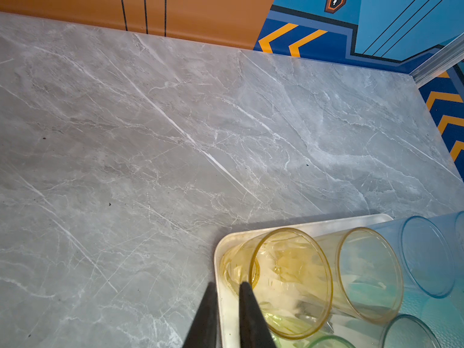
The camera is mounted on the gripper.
lateral correction for the tray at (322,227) (m; positive means right)	0.171
remaining stroke from fingertips to the tray (m)	0.227
